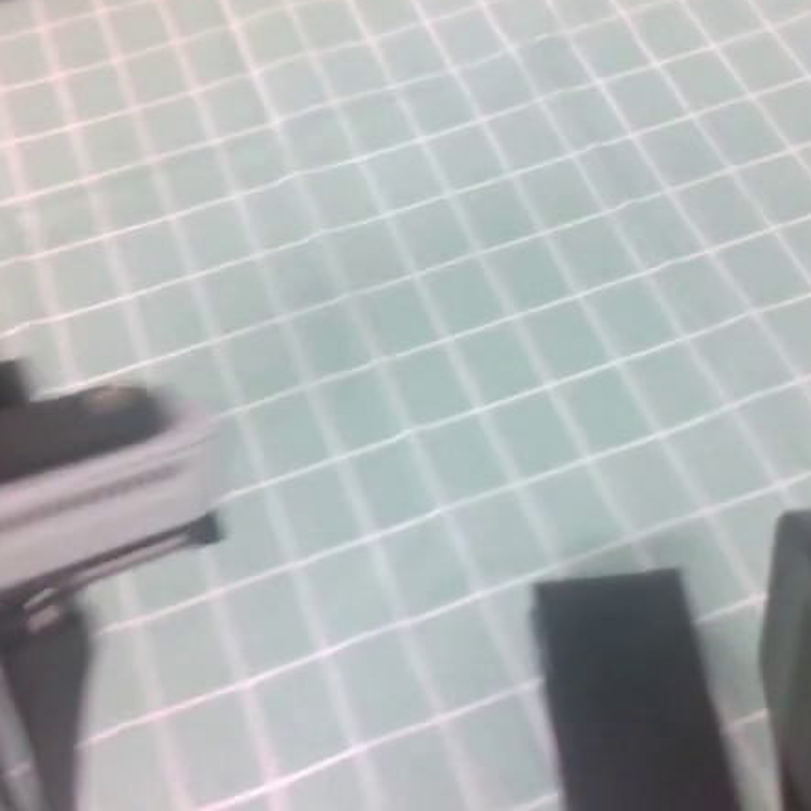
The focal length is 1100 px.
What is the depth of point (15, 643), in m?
0.289
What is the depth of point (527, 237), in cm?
64.8
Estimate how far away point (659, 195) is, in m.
0.663
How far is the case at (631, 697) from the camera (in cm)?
46.2
